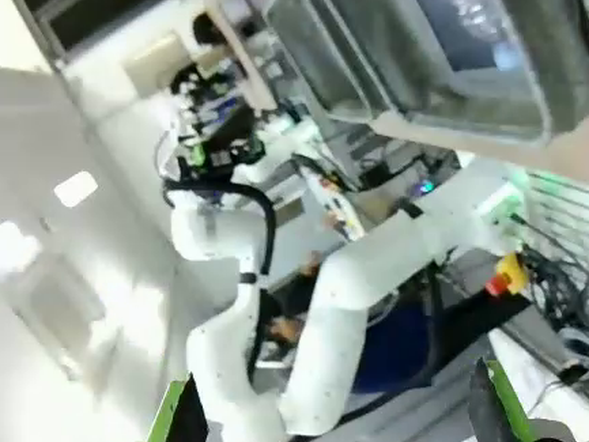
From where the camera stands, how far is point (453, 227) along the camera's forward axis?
0.846 metres

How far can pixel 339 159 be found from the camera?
2.188 m

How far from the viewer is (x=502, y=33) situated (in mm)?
342

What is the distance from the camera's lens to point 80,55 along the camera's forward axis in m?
5.456

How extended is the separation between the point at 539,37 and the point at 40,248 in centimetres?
334.0

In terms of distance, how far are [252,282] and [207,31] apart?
1.758 meters

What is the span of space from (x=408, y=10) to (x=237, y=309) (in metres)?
0.651

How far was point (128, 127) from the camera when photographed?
18.935 feet

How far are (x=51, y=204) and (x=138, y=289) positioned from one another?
1.073 meters

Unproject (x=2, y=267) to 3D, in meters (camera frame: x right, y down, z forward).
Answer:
(-1.675, 0.237, 2.500)

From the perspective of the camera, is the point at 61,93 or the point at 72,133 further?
the point at 61,93

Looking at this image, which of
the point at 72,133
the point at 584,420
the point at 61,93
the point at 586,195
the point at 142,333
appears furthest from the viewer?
the point at 61,93

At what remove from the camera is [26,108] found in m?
4.161

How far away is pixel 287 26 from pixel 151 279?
4.150m

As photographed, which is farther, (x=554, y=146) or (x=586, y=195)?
(x=586, y=195)

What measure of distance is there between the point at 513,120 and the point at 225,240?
67.6cm

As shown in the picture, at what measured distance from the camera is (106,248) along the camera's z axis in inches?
161.64

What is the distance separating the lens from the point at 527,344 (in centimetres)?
100.7

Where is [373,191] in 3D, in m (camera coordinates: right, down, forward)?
(0.387, -0.149, 2.428)

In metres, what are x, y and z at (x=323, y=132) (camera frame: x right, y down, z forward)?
(0.121, -0.381, 2.120)

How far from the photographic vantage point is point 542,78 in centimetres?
28.0

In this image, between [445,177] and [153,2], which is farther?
[153,2]

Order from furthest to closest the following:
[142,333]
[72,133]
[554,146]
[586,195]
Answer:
[72,133], [142,333], [586,195], [554,146]
